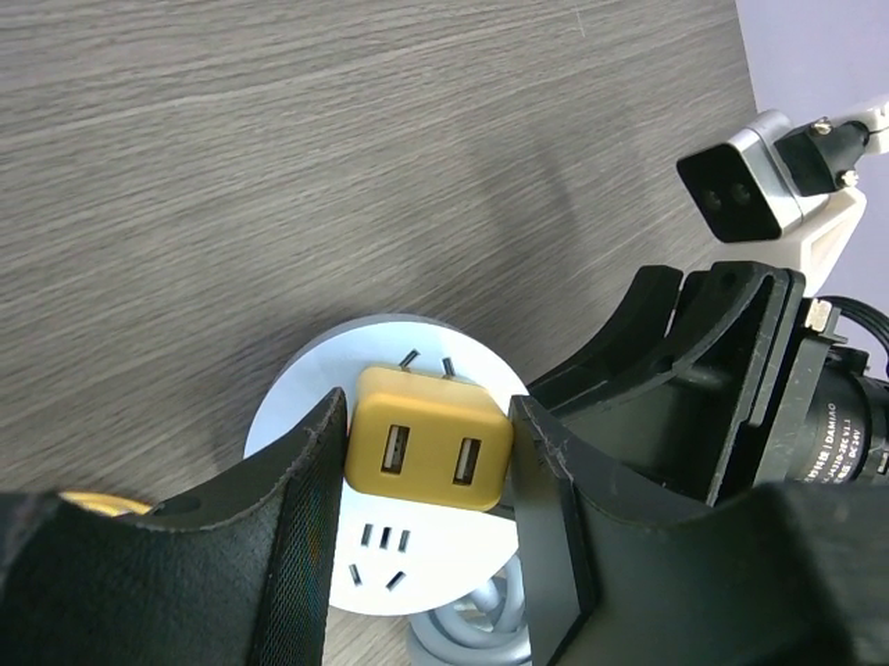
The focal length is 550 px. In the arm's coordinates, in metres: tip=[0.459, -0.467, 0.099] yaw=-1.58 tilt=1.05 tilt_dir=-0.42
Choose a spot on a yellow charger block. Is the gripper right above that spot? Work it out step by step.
Yellow charger block: pixel (431, 437)
Spot straight below the gripper: (433, 402)
Error right in the image ≈ -0.009 m
Error up in the image ≈ -0.007 m
Image right, in the arm's axes = (cos(yaw), sin(yaw)) = (cos(-1.58), sin(-1.58)) = (-0.009, -1.000)
Image up, in the arm's axes = (-sin(yaw), cos(yaw)) = (1.000, -0.009)
Move = error right * image right + error up * image up = -0.009 * (-0.009, -1.000) + (-0.007) * (1.000, -0.009) = (-0.007, 0.009) m
New position = tip + move = (0.459, -0.467) + (-0.007, 0.009) = (0.452, -0.458) m
Length of the move = sqrt((-0.007)^2 + 0.009^2) = 0.011 m
Lined up (within 0.02 m)? 0.011 < 0.02, so yes
